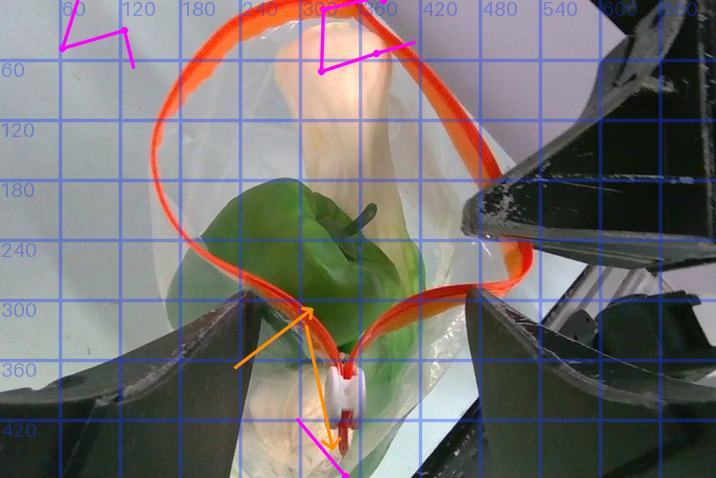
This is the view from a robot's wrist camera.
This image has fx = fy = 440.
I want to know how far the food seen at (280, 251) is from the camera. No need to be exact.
15 centimeters
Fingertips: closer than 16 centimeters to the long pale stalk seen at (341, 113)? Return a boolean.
true
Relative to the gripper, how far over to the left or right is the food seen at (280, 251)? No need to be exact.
3 centimeters to the left
